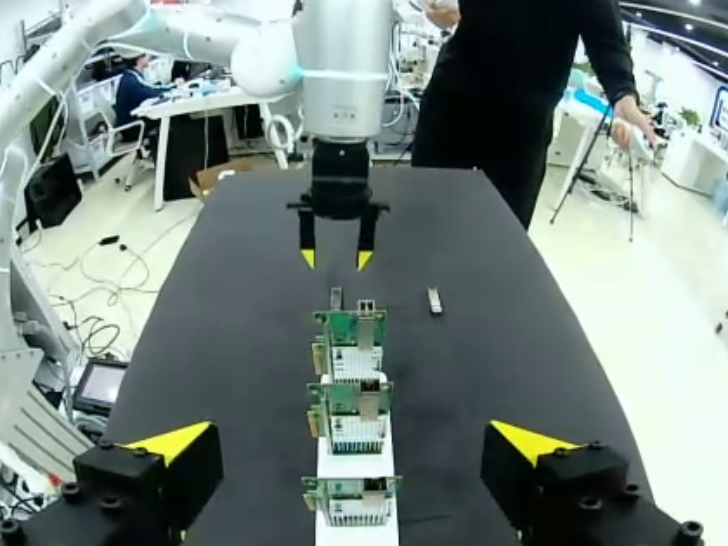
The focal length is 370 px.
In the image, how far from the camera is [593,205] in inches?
97.95

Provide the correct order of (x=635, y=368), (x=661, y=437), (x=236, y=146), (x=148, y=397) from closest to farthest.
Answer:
(x=148, y=397)
(x=661, y=437)
(x=635, y=368)
(x=236, y=146)

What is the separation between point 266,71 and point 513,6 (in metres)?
0.730

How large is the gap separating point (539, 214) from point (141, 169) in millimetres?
3340

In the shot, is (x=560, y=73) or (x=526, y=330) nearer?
(x=526, y=330)

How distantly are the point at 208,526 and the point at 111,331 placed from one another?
156.5 centimetres

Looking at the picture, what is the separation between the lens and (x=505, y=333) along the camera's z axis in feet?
1.590

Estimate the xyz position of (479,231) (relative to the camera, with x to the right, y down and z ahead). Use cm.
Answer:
(22.1, -8.2, 68.1)

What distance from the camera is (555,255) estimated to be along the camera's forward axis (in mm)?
1969

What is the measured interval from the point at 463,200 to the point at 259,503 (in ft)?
2.261

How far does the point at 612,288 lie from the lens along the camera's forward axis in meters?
1.751

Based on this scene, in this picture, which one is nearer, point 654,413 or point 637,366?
point 654,413

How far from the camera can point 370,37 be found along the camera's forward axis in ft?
1.059

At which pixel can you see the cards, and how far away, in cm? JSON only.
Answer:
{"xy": [352, 399], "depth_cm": 26.9}

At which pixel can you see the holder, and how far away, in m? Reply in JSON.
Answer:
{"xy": [354, 543], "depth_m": 0.279}

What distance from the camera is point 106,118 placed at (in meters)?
2.398

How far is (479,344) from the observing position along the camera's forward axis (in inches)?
18.55

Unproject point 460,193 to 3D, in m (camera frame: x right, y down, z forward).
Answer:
(0.216, -0.182, 0.797)

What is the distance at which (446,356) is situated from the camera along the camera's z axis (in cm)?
45.8
